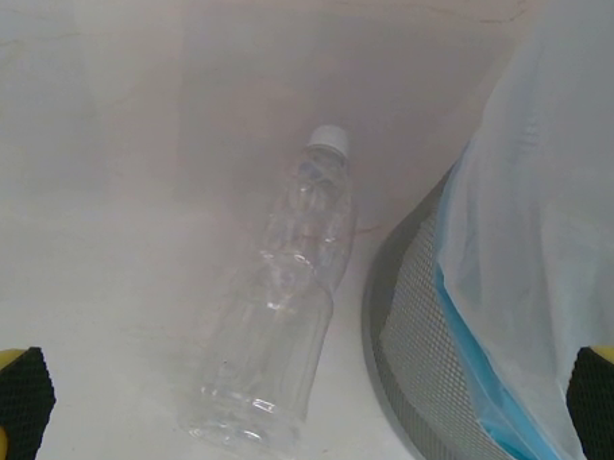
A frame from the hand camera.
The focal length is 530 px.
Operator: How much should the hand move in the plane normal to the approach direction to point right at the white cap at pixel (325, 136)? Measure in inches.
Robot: right 0.6, then down 2.3
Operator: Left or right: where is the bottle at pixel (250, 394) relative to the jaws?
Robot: left
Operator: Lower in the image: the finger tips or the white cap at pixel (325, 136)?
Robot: the finger tips
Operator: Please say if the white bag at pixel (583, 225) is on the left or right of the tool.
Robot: right
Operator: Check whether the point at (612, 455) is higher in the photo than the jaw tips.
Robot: no
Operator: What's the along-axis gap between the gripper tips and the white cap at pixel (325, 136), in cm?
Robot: 26.7
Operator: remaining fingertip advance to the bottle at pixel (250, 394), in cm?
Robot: 11.4
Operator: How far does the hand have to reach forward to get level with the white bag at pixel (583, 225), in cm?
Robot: 4.1
